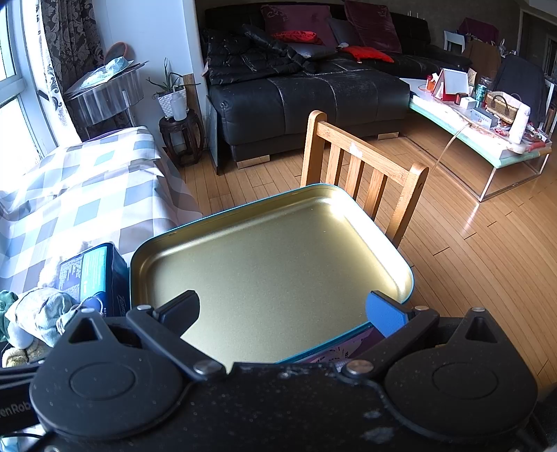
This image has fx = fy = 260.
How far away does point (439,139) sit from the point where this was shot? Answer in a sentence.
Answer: The distance between the lens and point (439,139) is 1.319 m.
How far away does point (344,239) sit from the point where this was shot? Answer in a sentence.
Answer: The distance between the lens and point (344,239) is 0.329 m.
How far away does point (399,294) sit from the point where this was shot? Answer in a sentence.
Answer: The distance between the lens and point (399,294) is 0.270 m.
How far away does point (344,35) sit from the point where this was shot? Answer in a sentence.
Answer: The distance between the lens and point (344,35) is 1.730 m.
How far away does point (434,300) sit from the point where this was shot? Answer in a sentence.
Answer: The distance between the lens and point (434,300) is 0.656 m.
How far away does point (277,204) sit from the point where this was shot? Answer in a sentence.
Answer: The distance between the lens and point (277,204) is 0.356 m.
